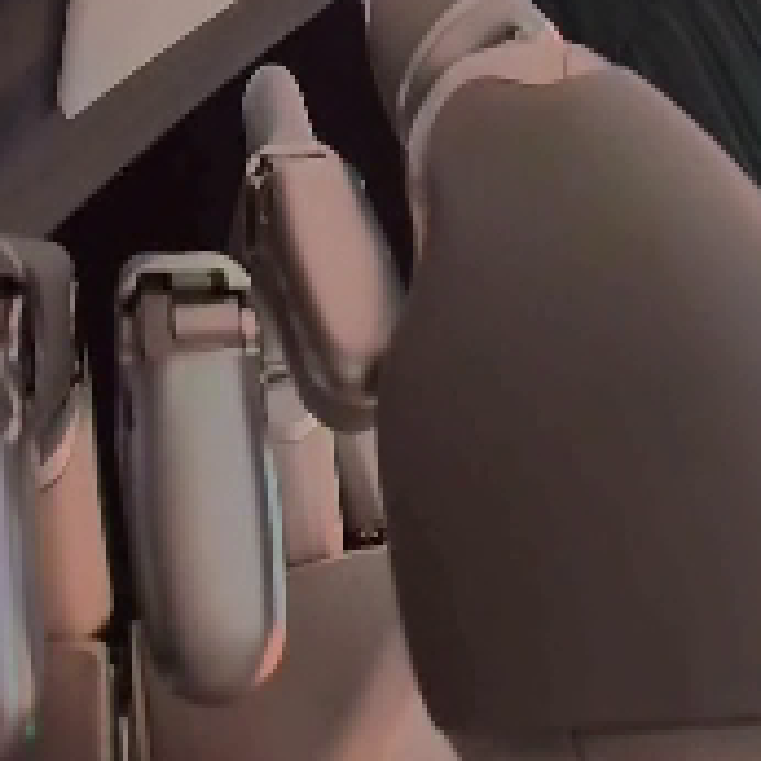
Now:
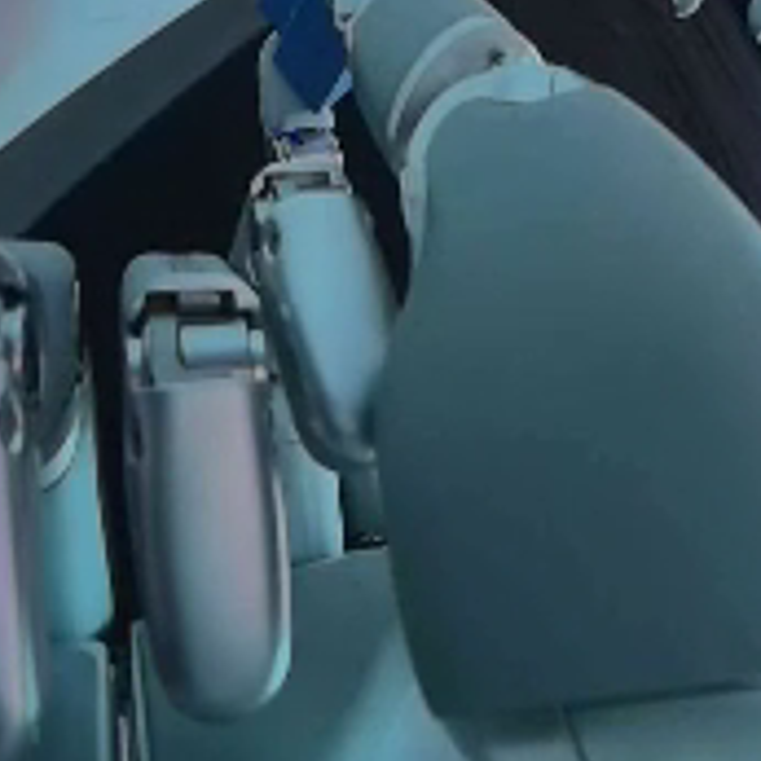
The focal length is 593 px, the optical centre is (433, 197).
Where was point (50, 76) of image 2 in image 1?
out of view
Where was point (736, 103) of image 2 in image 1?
out of view
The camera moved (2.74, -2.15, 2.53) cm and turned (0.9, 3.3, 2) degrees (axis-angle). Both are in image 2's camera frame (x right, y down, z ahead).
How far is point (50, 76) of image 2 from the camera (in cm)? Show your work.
In image 1: out of view, so can't triangulate
Depth by eye ≈ 16.8 cm
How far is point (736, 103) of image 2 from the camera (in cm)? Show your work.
In image 1: out of view, so can't triangulate
Depth by eye ≈ 205.2 cm
